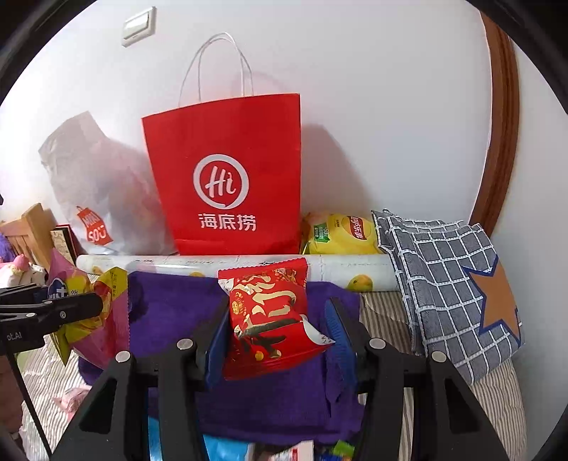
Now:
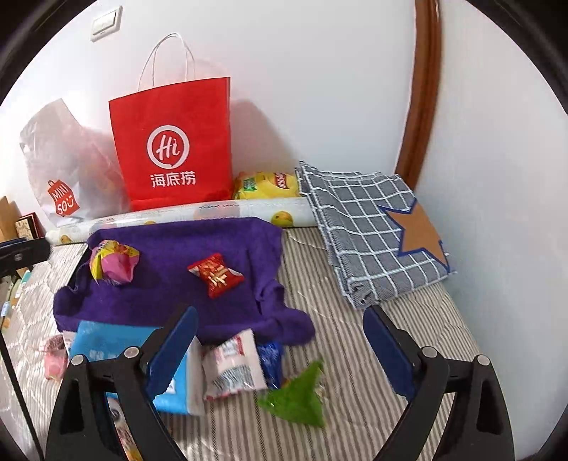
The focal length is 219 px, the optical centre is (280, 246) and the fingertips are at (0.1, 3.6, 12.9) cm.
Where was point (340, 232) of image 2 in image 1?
[430, 313]
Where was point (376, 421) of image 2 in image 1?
out of view
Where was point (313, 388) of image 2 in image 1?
out of view
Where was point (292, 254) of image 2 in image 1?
[368, 328]
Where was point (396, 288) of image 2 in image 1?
[473, 377]
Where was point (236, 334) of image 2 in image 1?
[294, 445]
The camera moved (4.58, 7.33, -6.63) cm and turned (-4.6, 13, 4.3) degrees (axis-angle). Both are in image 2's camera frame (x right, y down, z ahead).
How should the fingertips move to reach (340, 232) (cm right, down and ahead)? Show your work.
Match in image 1: (430, 313)
Lens distortion: too large to triangulate
Estimated depth ≈ 32.2 cm
Right of the camera ≈ 9.1 cm
Down from the camera ≈ -2.2 cm
Offset = (right, down, depth) − fingertips = (9.1, -2.2, 32.2) − (0.1, 3.6, 12.9) = (9.0, -5.8, 19.3) cm
Between the fingers? no
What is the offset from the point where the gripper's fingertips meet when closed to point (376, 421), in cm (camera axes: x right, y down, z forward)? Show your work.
Match in image 1: out of view, so can't triangulate
Estimated depth ≈ 16.6 cm
Right of the camera ≈ 10.7 cm
Down from the camera ≈ 19.4 cm
Offset = (right, down, depth) − fingertips = (10.7, 19.4, 16.6) − (0.1, 3.6, 12.9) = (10.6, 15.8, 3.7) cm
Between the fingers? no
